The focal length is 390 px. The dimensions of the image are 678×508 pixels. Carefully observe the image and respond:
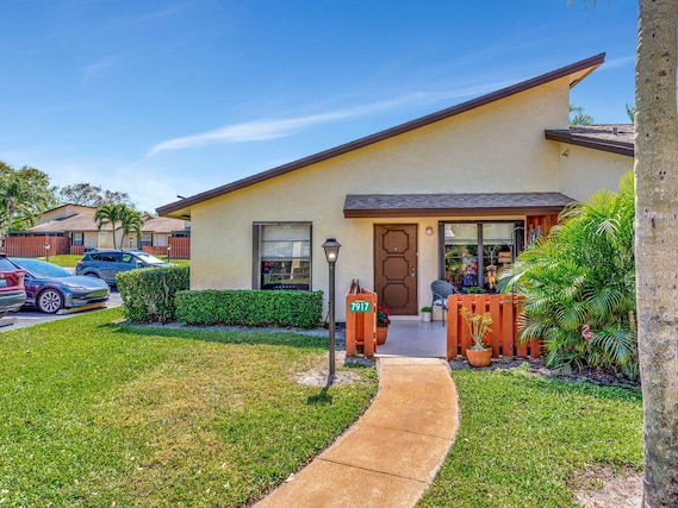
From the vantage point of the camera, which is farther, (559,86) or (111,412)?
(559,86)

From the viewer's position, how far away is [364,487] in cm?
295

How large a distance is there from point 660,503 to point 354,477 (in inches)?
78.8

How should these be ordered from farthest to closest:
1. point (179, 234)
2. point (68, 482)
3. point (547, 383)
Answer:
point (179, 234) → point (547, 383) → point (68, 482)

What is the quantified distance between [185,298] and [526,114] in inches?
360

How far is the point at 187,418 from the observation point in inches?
163

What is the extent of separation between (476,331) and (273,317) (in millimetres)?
4592

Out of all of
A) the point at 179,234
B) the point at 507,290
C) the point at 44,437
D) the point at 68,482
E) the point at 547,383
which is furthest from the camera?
the point at 179,234

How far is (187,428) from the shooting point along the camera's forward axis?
3.89 m

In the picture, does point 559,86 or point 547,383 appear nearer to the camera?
point 547,383

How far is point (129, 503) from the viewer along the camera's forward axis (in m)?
2.75

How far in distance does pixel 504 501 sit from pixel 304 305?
6.35 m

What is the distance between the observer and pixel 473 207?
842 centimetres

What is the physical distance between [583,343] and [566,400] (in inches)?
54.7

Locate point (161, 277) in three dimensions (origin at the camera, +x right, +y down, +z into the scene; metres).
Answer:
(-4.26, 0.57, 9.42)

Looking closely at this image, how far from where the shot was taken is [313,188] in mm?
9473

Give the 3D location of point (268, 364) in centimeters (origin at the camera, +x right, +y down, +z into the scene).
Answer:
(-108, 171, 599)

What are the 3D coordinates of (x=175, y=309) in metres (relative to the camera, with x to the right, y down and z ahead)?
(-3.97, 1.36, 9.52)

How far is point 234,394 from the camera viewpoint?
480cm

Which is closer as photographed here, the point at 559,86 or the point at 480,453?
the point at 480,453

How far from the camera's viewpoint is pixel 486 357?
231 inches

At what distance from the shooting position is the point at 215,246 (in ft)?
32.0

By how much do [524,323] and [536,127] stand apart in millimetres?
5383
